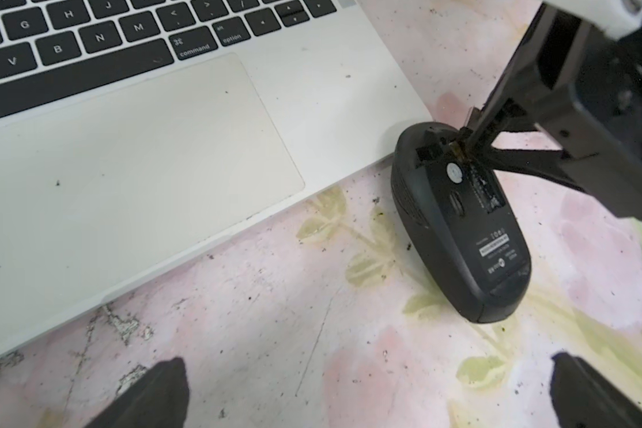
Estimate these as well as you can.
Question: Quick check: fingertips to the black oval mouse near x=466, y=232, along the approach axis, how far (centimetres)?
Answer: approx. 8.7 centimetres

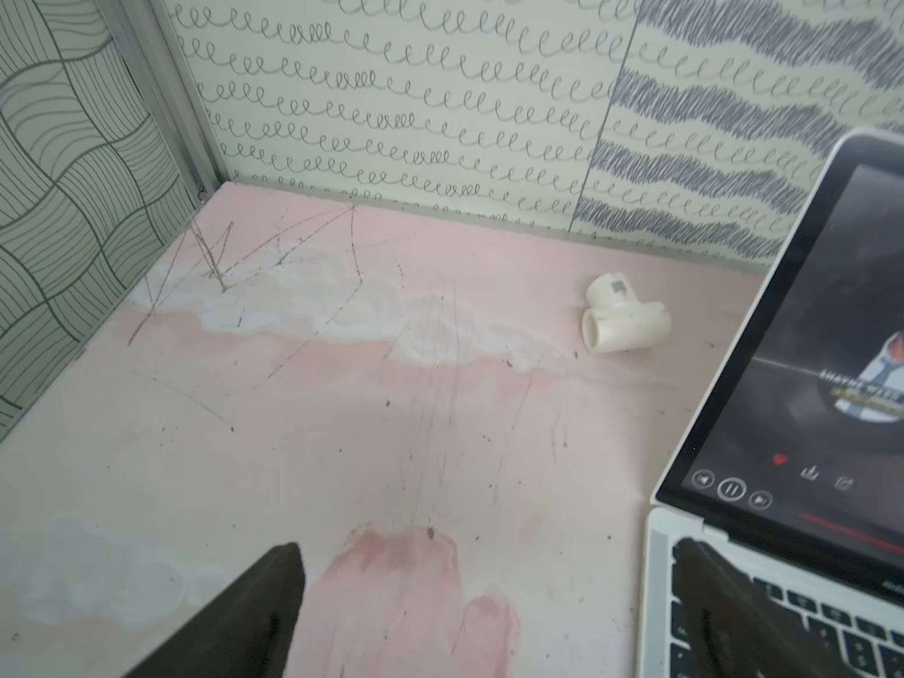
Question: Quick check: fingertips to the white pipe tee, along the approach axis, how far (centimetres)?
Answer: approx. 21.6 centimetres

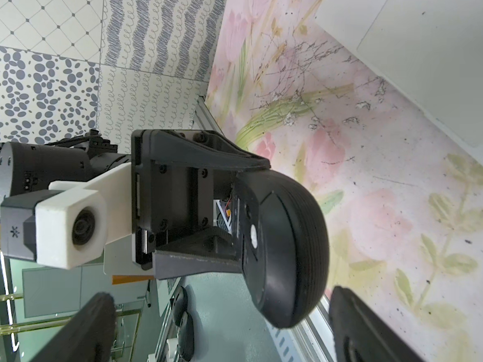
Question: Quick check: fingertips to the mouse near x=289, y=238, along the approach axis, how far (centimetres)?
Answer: approx. 1.8 centimetres

